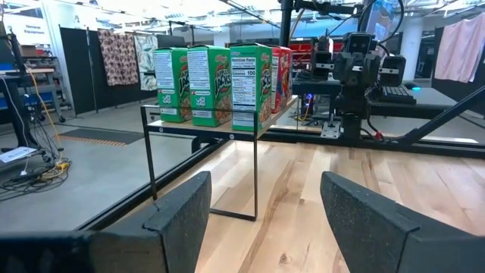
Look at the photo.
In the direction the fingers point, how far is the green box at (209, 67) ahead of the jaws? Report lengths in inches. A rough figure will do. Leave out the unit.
11
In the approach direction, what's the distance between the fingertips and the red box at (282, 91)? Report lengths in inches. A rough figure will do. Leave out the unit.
16
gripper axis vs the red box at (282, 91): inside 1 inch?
No.
